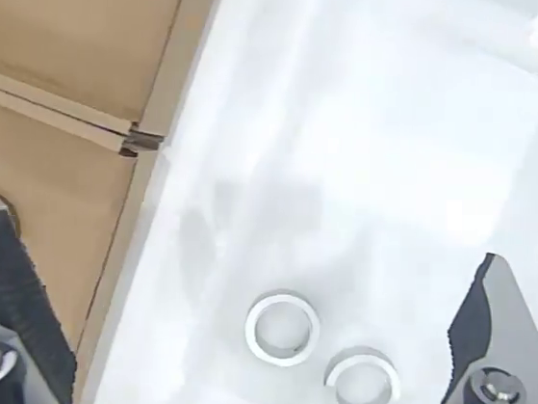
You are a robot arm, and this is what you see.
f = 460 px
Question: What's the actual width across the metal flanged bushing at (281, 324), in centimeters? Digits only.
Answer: 4.9

